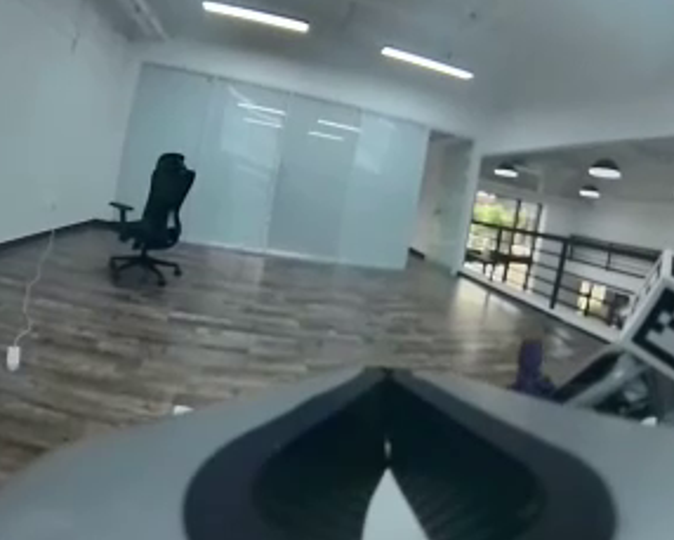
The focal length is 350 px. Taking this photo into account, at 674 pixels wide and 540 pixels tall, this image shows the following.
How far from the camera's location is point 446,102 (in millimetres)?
4666

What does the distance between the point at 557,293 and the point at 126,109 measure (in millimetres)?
5844

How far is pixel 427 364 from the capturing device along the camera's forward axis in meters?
2.376

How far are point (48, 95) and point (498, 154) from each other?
17.890 ft

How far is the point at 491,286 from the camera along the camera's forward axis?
483.6 cm

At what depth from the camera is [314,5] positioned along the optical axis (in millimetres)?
3746

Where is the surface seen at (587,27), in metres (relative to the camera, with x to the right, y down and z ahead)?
(2.727, -2.554, 2.727)

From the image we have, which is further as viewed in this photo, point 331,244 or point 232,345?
point 331,244

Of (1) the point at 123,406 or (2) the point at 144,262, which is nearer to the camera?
(1) the point at 123,406

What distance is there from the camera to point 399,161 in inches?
188.71

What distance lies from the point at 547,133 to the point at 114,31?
17.801 ft

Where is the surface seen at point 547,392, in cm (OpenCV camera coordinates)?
(20.5, 13.0, 32.1)

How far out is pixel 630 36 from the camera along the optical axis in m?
2.458

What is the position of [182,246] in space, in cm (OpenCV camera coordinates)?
(-187.5, -24.3, 422.4)

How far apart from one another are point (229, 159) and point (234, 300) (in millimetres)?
2254

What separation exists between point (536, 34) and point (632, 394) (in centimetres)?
480.7

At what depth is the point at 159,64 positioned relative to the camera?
391.0cm

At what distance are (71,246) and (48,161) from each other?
0.851 meters

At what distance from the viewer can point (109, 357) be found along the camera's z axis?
1770 millimetres

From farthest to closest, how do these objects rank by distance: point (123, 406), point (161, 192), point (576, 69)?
point (576, 69)
point (161, 192)
point (123, 406)

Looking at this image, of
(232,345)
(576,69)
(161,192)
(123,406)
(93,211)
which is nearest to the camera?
(123,406)

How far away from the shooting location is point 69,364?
5.246ft

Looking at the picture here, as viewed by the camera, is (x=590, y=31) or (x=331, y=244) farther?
(x=331, y=244)
